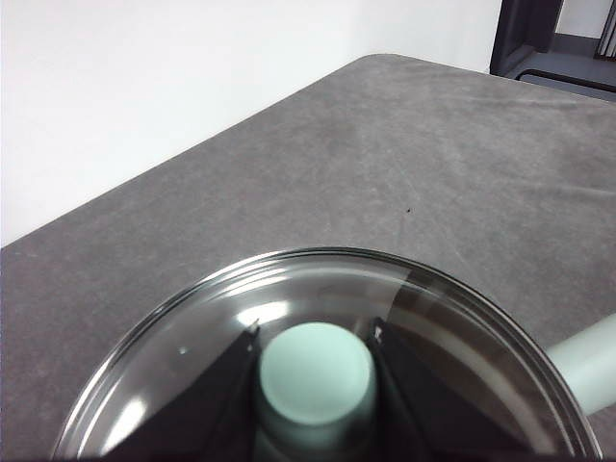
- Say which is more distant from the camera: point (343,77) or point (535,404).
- point (343,77)
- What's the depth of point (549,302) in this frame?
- 0.349 meters
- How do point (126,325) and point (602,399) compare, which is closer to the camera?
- point (602,399)
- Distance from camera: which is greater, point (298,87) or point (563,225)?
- point (298,87)
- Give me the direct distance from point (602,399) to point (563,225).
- 0.278 meters
